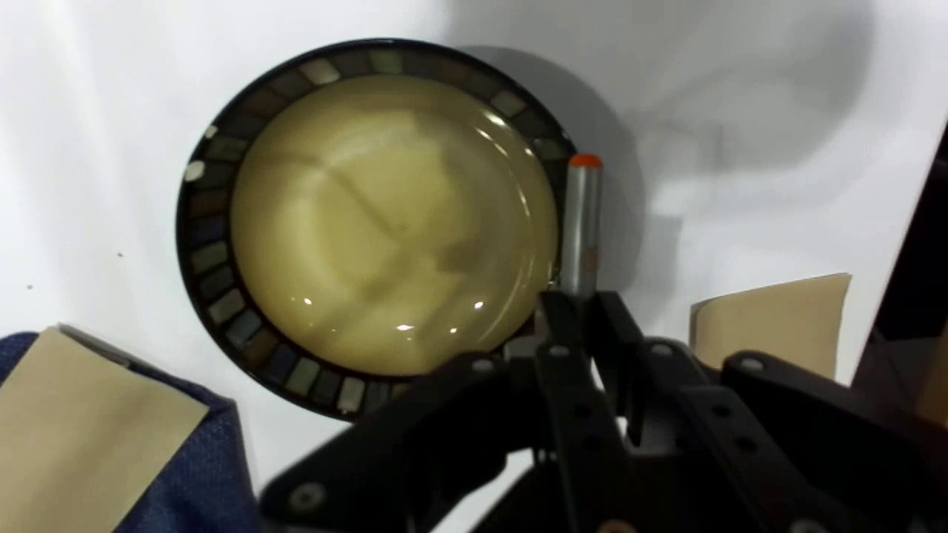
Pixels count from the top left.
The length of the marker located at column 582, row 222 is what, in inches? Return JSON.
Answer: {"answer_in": 1.6}
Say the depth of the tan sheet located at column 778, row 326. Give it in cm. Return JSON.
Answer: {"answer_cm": 36.4}
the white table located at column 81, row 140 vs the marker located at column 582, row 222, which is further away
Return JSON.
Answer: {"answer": "white table"}
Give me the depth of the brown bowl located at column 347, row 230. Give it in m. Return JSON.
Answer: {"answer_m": 0.303}
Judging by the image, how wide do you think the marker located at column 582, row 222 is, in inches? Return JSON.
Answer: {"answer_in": 0.4}
